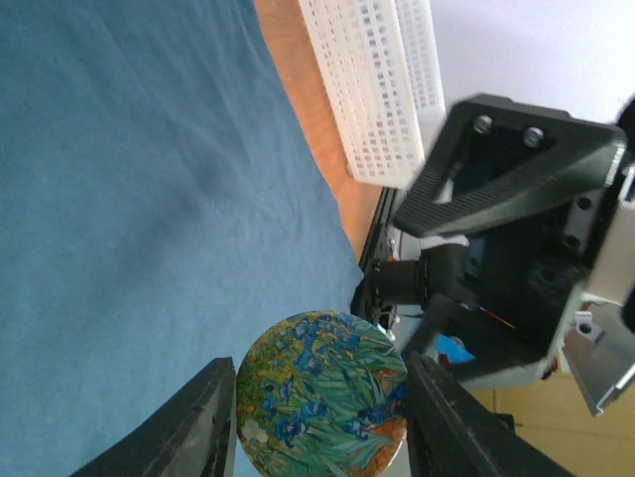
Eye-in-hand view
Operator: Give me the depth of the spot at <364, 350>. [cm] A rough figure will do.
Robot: 9 cm
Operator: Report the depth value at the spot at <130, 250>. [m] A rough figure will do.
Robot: 0.21 m
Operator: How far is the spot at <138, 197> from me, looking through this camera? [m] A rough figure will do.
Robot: 0.21 m
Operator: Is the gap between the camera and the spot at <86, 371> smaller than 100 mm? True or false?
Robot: False
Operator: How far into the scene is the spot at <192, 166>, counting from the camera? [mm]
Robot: 253 mm
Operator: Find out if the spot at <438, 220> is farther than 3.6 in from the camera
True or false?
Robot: True
